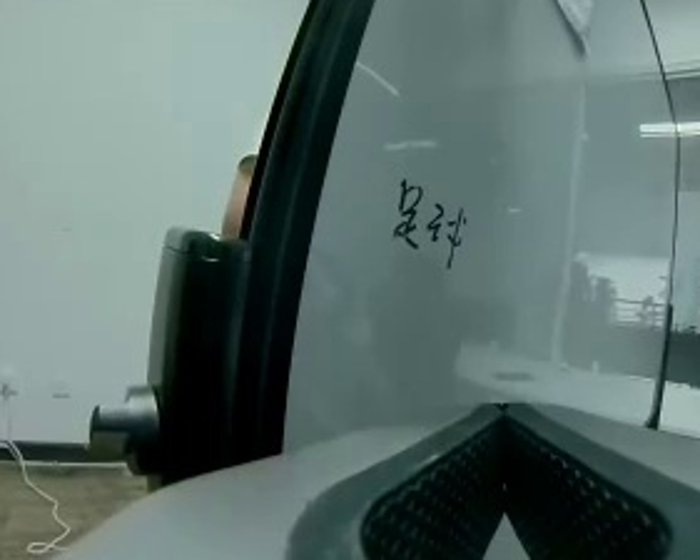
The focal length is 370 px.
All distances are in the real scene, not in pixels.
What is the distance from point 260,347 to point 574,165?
0.27 meters

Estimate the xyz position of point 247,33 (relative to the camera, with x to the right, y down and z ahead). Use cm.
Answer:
(-60.7, -121.1, 178.7)

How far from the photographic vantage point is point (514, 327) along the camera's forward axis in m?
0.22

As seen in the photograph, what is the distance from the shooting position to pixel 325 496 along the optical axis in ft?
0.24

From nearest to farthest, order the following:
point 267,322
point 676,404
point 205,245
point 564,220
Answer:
point 205,245 < point 267,322 < point 564,220 < point 676,404

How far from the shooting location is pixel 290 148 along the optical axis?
0.387ft

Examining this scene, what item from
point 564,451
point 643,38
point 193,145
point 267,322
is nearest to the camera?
point 564,451

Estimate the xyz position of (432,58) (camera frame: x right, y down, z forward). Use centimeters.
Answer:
(3.0, -9.7, 14.6)

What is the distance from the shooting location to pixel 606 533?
57 millimetres

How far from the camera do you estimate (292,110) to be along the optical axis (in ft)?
0.38

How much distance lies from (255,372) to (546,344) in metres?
0.22

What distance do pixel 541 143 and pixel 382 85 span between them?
0.14m

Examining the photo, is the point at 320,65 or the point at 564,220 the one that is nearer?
the point at 320,65

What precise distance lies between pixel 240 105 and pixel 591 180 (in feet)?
6.23

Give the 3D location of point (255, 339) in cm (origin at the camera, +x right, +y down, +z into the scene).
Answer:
(-2.8, 1.8, 12.0)

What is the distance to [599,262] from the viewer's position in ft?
1.08

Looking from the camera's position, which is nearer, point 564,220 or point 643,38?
point 564,220

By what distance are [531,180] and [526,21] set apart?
0.358ft

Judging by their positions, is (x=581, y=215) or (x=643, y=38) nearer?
(x=581, y=215)

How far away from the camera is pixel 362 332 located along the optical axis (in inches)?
5.76

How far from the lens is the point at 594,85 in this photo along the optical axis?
0.907 ft

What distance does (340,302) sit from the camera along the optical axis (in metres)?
0.14
